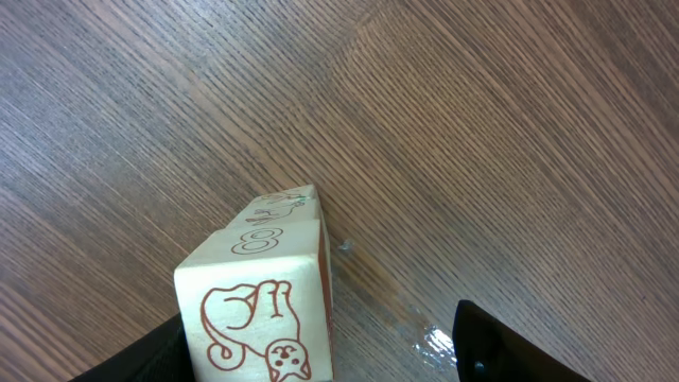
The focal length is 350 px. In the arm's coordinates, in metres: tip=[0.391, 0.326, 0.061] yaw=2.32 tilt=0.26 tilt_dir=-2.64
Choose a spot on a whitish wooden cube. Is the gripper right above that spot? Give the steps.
Whitish wooden cube: at (253, 277)
Going straight down, the gripper lands at: (335, 316)
Offset right in the picture: about -0.018 m
Offset up in the picture: about 0.020 m
Picture right, in the arm's axes = (cos(yaw), sin(yaw)) = (cos(2.32), sin(2.32)) = (-0.681, 0.732)
Picture up, in the arm's axes = (-sin(yaw), cos(yaw)) = (-0.732, -0.681)
Move = offset right * picture right + offset up * picture up = -0.018 * (-0.681, 0.732) + 0.020 * (-0.732, -0.681) = (-0.002, -0.027) m
New position = tip + move = (0.391, 0.326) + (-0.002, -0.027) = (0.389, 0.299) m
Distance to move = sqrt((-0.002)^2 + (-0.027)^2) = 0.027 m
Lined up (within 0.02 m)? 0.027 >= 0.02, so no
